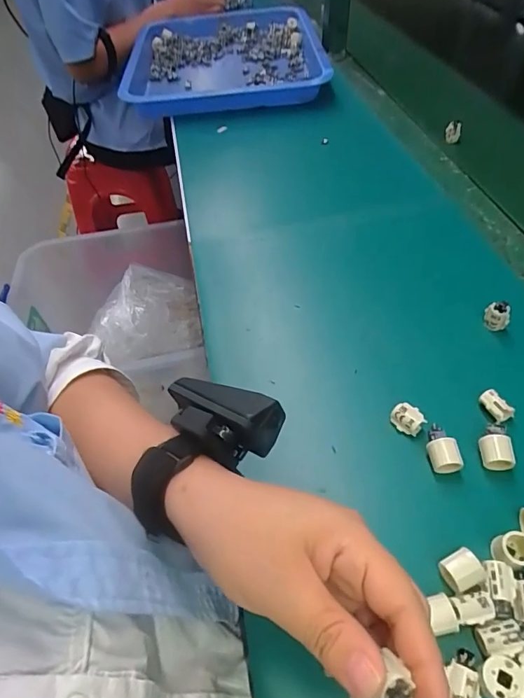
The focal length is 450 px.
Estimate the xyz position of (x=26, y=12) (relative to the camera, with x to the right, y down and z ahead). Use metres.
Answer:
(-0.499, -0.710, 0.951)

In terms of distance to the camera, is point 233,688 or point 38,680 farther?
point 233,688

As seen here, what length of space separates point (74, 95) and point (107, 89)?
3.86 inches

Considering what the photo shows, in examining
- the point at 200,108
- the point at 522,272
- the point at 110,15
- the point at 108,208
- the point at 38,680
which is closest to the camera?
the point at 38,680

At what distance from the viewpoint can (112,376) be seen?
0.356 metres

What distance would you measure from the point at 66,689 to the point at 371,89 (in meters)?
0.832

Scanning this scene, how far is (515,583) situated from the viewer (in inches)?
10.33

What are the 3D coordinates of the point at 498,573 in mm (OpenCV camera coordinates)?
(137, 131, 265)

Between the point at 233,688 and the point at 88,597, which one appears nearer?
the point at 88,597

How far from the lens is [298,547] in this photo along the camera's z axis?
0.193 metres

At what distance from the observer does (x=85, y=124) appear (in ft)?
3.826

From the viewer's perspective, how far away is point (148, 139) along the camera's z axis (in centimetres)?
123.2

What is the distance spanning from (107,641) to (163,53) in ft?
3.343

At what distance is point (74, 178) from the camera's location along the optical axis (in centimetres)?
130.0

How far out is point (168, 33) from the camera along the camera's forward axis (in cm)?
94.6

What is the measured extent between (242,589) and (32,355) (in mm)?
197

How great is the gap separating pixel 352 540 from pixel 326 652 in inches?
1.70

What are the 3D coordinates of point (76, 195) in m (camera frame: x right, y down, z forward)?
(-0.553, -0.457, 1.340)

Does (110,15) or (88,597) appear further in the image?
(110,15)

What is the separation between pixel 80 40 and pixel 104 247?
25.74 inches

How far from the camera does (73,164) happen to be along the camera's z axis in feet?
4.146

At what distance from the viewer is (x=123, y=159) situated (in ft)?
4.249

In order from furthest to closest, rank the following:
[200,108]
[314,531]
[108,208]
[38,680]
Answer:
[108,208] > [200,108] > [314,531] > [38,680]
